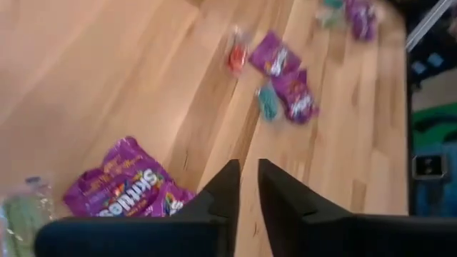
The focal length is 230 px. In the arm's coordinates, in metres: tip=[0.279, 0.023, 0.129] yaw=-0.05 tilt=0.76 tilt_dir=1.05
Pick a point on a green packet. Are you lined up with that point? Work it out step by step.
Green packet: pixel (17, 213)
Where the gripper would land if it went straight down: (184, 189)
Error right in the picture: about -0.130 m
Error up in the picture: about -0.023 m
Picture right, in the arm's axes = (cos(yaw), sin(yaw)) = (cos(-0.05), sin(-0.05)) = (0.999, -0.050)
Picture up, in the arm's axes = (-sin(yaw), cos(yaw)) = (0.050, 0.999)
Move = error right * picture right + error up * picture up = -0.130 * (0.999, -0.050) + (-0.023) * (0.050, 0.999) = (-0.131, -0.016) m
Target = tip + move = (0.279, 0.023) + (-0.131, -0.016) = (0.148, 0.007) m
Distance to move = sqrt((-0.131)^2 + (-0.016)^2) = 0.132 m
Lined up (within 0.02 m)? 0.132 >= 0.02, so no
